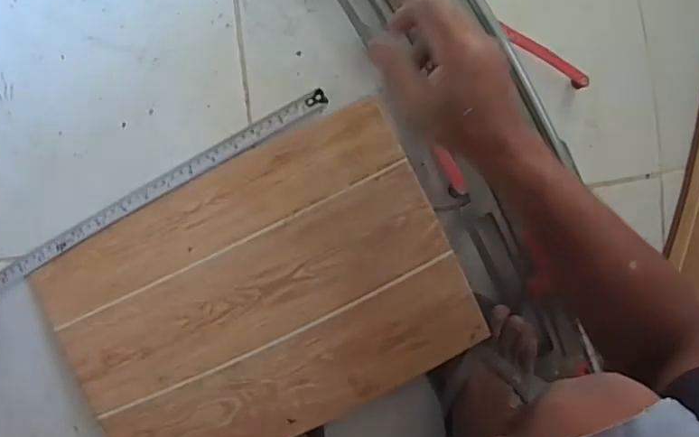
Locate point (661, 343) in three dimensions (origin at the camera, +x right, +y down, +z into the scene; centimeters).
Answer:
(23.3, 9.5, 35.8)

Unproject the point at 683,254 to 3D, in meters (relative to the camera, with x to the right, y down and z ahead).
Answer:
(0.457, 0.057, 0.658)

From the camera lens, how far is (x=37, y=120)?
502 mm

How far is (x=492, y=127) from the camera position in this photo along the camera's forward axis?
1.316 feet

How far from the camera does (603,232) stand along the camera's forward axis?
39.3cm

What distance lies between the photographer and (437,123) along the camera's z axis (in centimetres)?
41.4

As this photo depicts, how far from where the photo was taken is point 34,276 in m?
0.515

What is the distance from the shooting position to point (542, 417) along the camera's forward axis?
253 millimetres

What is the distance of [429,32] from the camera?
391mm

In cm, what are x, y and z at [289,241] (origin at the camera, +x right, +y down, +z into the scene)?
(-5.8, 2.2, 54.0)

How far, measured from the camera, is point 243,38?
0.537 metres

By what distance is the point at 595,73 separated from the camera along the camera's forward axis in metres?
0.622

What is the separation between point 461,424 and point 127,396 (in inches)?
13.95
